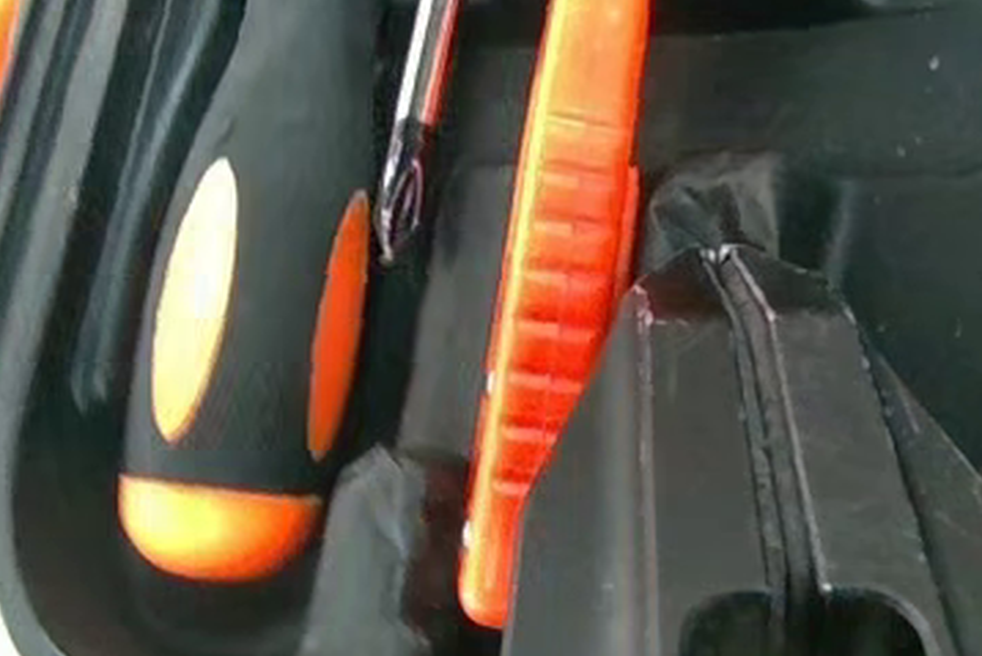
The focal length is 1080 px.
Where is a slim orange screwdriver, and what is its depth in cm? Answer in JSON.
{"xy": [566, 149], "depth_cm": 10.4}
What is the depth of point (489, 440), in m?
0.098
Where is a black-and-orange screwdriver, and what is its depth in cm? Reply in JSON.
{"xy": [250, 300], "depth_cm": 11.9}
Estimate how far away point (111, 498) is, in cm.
12.6
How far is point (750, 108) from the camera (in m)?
0.120
